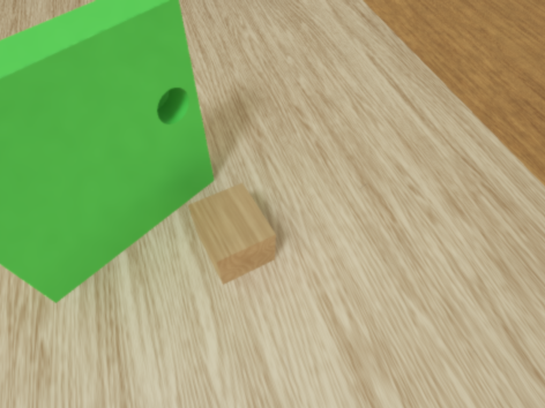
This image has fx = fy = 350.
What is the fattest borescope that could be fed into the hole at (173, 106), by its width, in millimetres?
26 mm
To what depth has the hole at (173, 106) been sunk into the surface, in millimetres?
21 mm
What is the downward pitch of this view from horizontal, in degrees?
54°
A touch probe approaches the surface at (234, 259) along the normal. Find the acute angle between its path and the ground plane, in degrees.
1°
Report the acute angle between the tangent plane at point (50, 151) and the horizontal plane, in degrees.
90°
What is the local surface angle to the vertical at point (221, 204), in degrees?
90°
